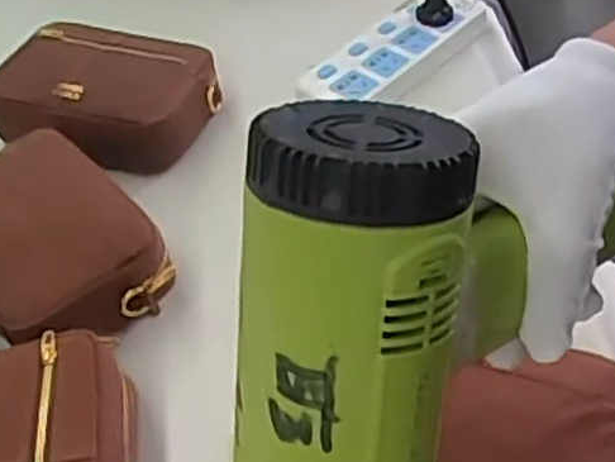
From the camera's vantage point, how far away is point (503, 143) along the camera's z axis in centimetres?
31.2

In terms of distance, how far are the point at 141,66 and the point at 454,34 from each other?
28.6cm

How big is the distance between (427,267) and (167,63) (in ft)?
1.75

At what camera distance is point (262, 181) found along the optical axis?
0.820 feet

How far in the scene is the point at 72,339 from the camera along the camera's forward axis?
0.55m

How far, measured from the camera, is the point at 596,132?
12.18 inches

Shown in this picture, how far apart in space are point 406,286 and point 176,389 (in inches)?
14.61

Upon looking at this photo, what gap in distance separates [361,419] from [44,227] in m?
0.40

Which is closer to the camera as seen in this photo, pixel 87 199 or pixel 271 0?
pixel 87 199

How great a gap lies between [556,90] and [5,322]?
1.306 feet

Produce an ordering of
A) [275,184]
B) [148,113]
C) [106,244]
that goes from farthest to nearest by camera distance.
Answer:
[148,113], [106,244], [275,184]

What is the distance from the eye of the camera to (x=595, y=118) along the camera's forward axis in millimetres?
312

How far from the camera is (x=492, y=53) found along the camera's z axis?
0.82 meters

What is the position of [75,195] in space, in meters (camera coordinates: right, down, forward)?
(-0.165, -0.026, 0.634)

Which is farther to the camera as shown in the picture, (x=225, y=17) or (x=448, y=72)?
(x=225, y=17)

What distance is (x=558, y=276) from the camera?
0.30 metres

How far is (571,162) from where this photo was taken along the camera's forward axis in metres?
0.31

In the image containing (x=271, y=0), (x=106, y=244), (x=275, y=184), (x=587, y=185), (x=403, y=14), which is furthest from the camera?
(x=271, y=0)

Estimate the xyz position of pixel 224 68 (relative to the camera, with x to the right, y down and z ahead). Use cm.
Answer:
(-9.6, -18.8, 100.9)

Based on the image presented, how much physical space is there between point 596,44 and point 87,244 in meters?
0.38

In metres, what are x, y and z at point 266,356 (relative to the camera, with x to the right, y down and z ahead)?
(-0.012, 0.038, 0.266)

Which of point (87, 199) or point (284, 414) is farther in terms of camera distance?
point (87, 199)

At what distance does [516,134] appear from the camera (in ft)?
1.03
